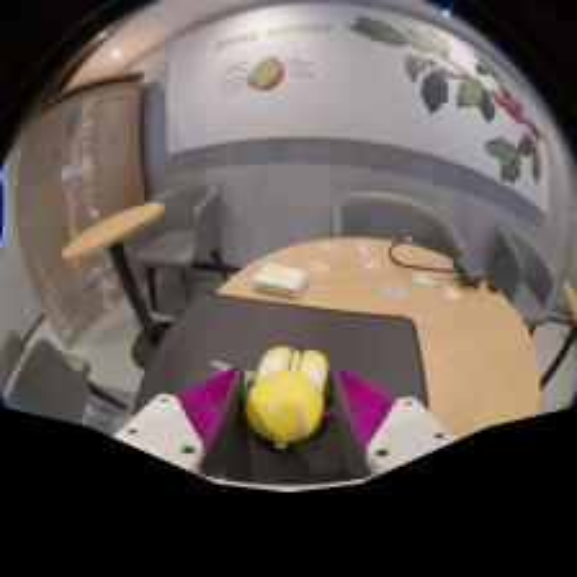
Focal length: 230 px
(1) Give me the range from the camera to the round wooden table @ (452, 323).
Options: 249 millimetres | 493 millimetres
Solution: 249 millimetres
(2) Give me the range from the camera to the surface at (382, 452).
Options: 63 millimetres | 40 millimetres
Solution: 63 millimetres
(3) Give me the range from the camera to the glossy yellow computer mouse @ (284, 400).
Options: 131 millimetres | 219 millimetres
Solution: 131 millimetres
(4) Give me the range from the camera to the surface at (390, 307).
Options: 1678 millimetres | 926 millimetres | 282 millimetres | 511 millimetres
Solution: 282 millimetres
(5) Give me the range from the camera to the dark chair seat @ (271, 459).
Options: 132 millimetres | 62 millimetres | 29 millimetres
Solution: 132 millimetres
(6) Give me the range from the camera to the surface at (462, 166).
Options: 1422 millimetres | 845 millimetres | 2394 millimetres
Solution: 845 millimetres
